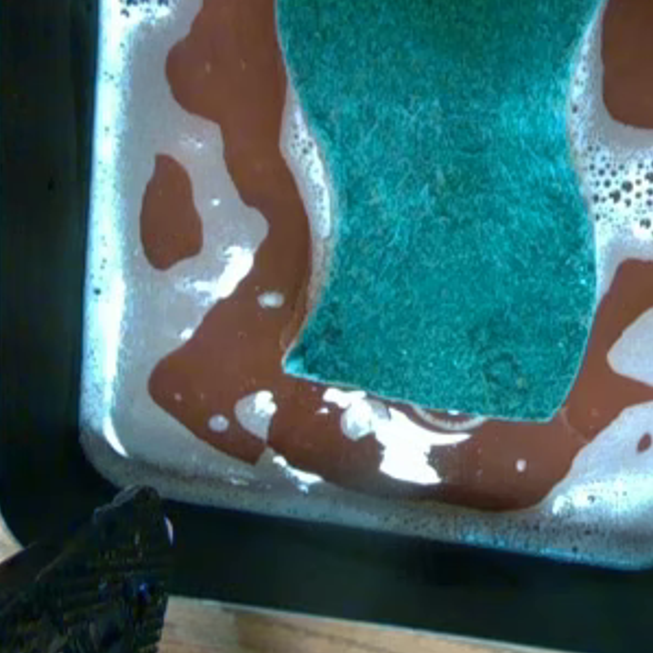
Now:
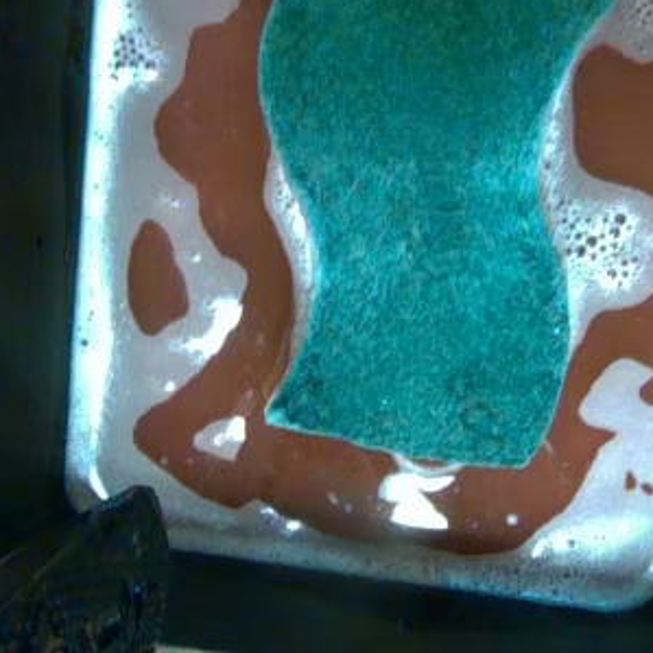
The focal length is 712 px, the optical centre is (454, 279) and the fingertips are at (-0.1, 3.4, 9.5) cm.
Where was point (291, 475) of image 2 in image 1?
[308, 427]
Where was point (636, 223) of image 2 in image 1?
out of view
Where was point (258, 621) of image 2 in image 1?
[276, 574]
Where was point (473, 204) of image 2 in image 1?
[499, 146]
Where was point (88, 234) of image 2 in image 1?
[99, 179]
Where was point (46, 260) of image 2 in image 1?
[58, 205]
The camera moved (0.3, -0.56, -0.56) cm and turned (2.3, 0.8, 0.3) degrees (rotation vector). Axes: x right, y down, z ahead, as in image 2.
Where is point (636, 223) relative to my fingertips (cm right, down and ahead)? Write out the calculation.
Match in image 1: out of view, so can't triangulate
Depth by eye ≈ 18.2 cm
Right of the camera = (x - centre x) × depth / focal length = (636 - 454) × 18.2 / 712 = 4.7 cm
Down from the camera = (y - centre y) × depth / focal length = (223 - 279) × 18.2 / 712 = -1.4 cm
Offset = (right, down, depth) - fingertips = (4.7, -1.4, 18.2) - (-0.1, 3.4, 9.5) = (4.8, -4.8, 8.7) cm
Between the fingers? no
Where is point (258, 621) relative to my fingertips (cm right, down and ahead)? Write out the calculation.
Match in image 1: (276, 574)
Lens distortion: small
Without the rotation = (276, 574) rotated by (-2.3, -0.8, -0.3) degrees = (264, 610)
Disparity in y = 610 - 621 = -11 px
Pixels from centre = 610 - 279 = 331 px
Depth = (focal length × move down - pixels from centre × move ahead) / disparity = (712 × (-0.56) - 331 × (-0.56)) / (-11) = (-398.72 - (-185.36)) / (-11) = -213.36 / (-11) = 19.4 cm
Right of the camera = (x - centre x) × depth / focal length = (258 - 454) × 19.4 / 712 = -5.3 cm
Down from the camera = (y - centre y) × depth / focal length = (621 - 279) × 19.4 / 712 = 9.3 cm
Offset = (right, down, depth) - fingertips = (-5.3, 9.3, 19.4) - (-0.1, 3.4, 9.5) = (-5.2, 5.9, 9.9) cm
Between the fingers? no
